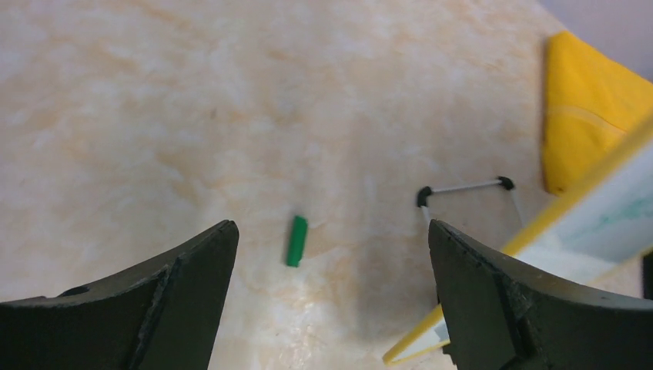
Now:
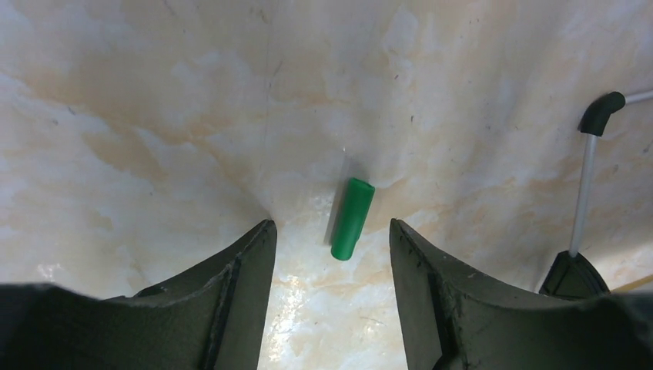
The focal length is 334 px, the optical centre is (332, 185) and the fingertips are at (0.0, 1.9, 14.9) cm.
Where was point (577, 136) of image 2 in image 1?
[417, 209]
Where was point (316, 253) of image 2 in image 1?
[277, 268]
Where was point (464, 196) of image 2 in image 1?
[362, 240]
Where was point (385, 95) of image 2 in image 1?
[308, 177]
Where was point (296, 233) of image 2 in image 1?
[265, 251]
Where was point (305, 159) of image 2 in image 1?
[270, 204]
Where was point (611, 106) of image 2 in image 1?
[426, 191]
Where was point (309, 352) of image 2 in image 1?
[271, 366]
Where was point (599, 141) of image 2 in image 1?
[432, 215]
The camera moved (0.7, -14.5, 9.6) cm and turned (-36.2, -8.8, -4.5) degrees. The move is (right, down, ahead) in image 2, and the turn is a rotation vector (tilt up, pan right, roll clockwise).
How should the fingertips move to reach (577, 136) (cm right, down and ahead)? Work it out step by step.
Match in image 1: (417, 209)
Lens distortion: small
Without the rotation = (417, 209) rotated by (36.2, 8.8, 4.5) degrees = (504, -19)
Parallax in y = -19 - 136 = -155 px
Pixels from centre = -19 - 185 = -204 px
Depth = (focal length * move down - pixels from centre * move ahead) / parallax = (334 * (-14.5) - (-204) * 9.6) / (-155) = (-4843 - (-1958.4)) / (-155) = -2884.6 / (-155) = 18.6 cm
Right of the camera ≈ 13.9 cm
Down from the camera ≈ -2.8 cm
From the fingertips = (right, down, depth) - fingertips = (13.9, -2.8, 18.6) - (0.0, 1.9, 14.9) = (13.9, -4.7, 3.7) cm
Would the fingertips close on that exact spot? no
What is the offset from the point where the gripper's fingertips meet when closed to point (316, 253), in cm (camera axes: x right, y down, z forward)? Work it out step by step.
Match in image 1: (277, 268)
Lens distortion: small
Without the rotation = (277, 268) rotated by (36.2, 8.8, 4.5) degrees = (331, 46)
Parallax in y = 46 - 253 = -207 px
Pixels from centre = 46 - 185 = -139 px
Depth = (focal length * move down - pixels from centre * move ahead) / parallax = (334 * (-14.5) - (-139) * 9.6) / (-207) = (-4843 - (-1334.4)) / (-207) = -3508.6 / (-207) = 16.9 cm
Right of the camera = (x - centre x) * depth / focal length = (316 - 332) * 16.9 / 334 = -0.8 cm
Down from the camera = (y - centre y) * depth / focal length = (253 - 185) * 16.9 / 334 = 3.4 cm
From the fingertips = (right, down, depth) - fingertips = (-0.8, 3.4, 16.9) - (0.0, 1.9, 14.9) = (-0.8, 1.5, 2.0) cm
Would the fingertips close on that exact spot? no
